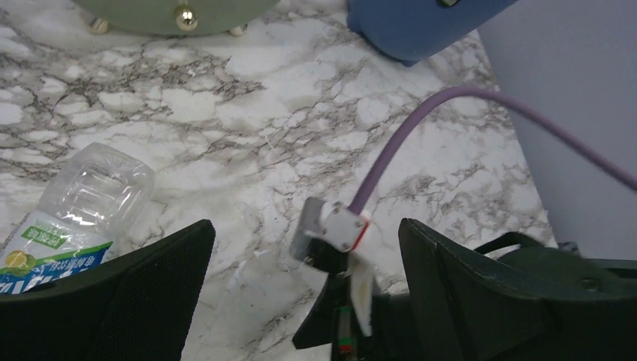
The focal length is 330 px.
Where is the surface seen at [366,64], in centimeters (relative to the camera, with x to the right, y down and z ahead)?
(7.4, -19.5, 52.7)

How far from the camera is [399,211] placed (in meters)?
0.483

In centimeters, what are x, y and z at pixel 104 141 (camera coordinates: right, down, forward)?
(-21.4, -4.3, 31.9)

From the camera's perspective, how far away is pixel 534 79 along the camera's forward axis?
2.263 feet

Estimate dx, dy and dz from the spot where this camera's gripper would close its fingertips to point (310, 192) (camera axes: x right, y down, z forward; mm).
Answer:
(-7, -9, 269)

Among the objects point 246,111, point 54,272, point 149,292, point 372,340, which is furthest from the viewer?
point 246,111

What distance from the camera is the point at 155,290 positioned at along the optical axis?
0.096 meters

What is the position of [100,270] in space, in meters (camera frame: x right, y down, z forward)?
(-0.060, 0.023, 0.088)

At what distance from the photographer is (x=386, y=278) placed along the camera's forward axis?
0.443 meters

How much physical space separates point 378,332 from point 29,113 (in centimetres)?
35.3

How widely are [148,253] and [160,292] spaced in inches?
0.50

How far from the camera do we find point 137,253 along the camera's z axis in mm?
101

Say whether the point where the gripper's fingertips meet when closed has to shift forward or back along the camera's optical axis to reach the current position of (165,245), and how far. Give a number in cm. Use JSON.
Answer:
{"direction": "back", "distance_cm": 4.3}

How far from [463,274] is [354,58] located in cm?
48.6

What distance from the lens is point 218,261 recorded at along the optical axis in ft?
1.124

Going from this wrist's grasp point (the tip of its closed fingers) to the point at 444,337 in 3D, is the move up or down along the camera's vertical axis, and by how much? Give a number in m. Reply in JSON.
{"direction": "down", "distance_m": 0.028}

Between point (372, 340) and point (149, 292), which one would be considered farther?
point (372, 340)

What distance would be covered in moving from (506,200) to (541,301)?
650 millimetres

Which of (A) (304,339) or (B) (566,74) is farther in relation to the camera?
(B) (566,74)

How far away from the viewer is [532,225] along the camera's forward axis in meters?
0.647

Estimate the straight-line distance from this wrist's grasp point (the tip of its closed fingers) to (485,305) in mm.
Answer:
87

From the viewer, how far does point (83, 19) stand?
334 mm

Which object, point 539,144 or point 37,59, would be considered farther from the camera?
point 539,144

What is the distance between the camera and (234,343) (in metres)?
0.331

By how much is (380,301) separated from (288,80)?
325 mm

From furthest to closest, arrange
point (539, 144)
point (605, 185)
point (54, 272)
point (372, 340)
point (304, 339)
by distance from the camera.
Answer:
point (539, 144) > point (605, 185) > point (304, 339) > point (54, 272) > point (372, 340)

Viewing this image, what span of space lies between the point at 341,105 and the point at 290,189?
15.8 centimetres
